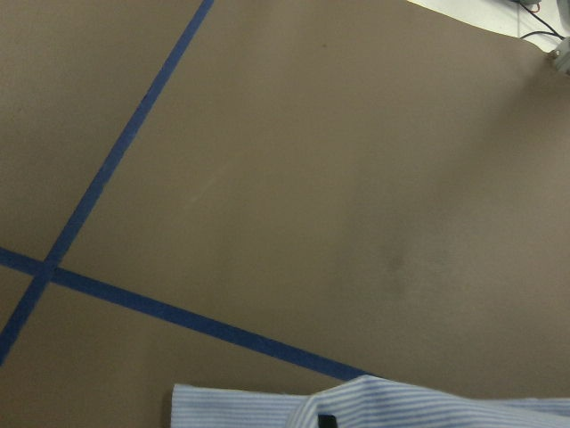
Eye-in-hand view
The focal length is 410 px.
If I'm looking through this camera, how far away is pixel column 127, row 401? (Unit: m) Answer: Around 0.238 meters.
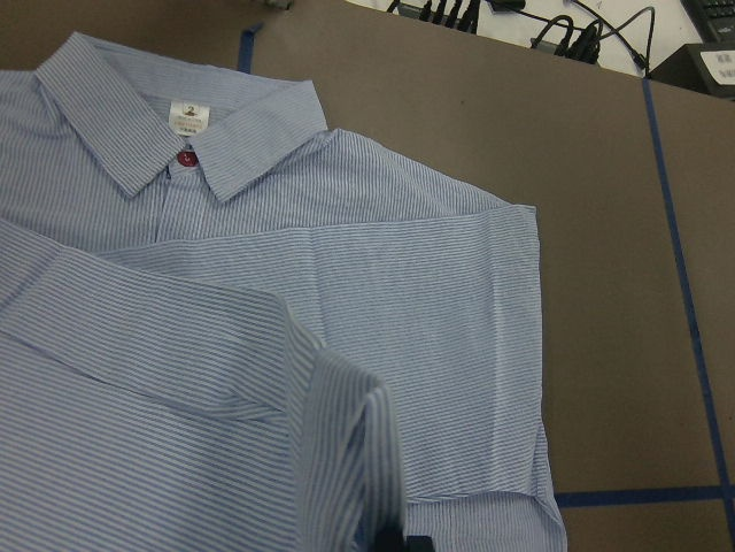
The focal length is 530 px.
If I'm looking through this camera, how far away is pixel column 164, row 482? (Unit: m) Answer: Around 0.292 meters.
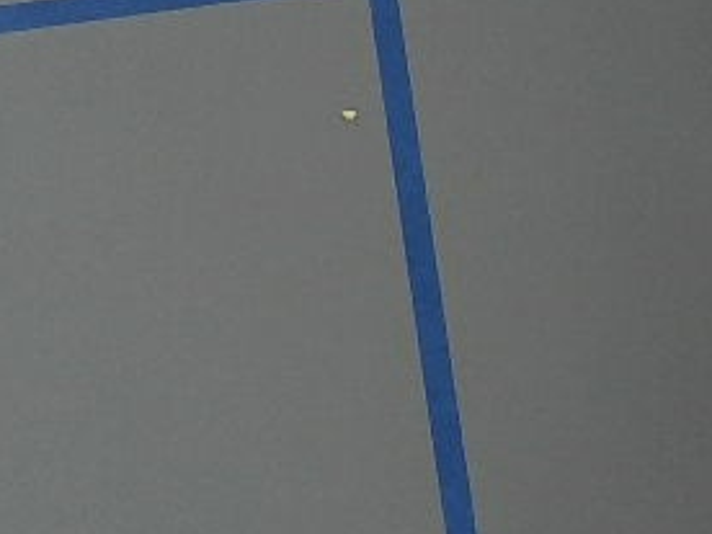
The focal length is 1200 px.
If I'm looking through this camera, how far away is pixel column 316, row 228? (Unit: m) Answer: Around 0.404 meters.
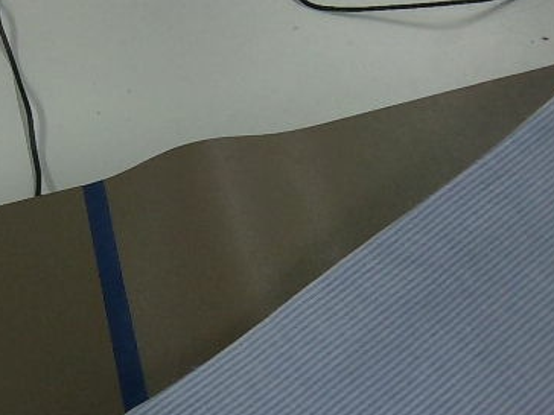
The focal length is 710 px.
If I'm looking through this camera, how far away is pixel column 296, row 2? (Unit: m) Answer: Around 0.519 meters.
